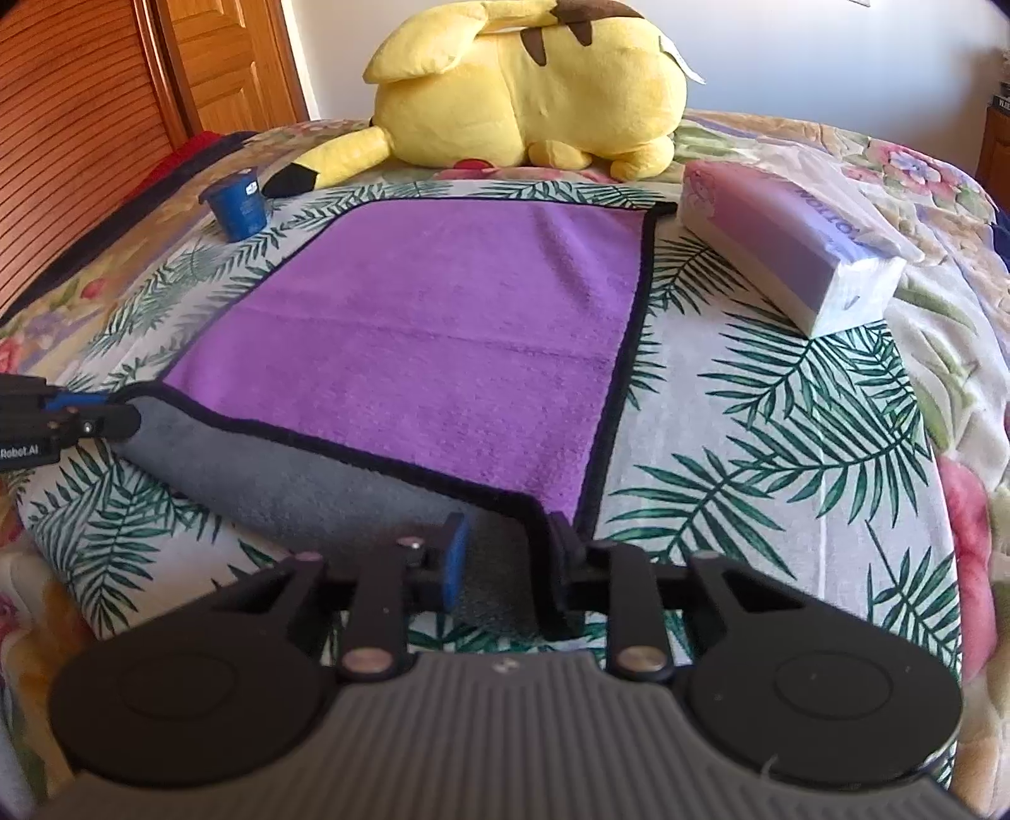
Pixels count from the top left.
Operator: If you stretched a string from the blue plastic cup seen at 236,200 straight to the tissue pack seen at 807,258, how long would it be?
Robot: approx. 0.493 m
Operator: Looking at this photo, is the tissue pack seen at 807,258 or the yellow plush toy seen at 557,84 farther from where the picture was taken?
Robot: the yellow plush toy
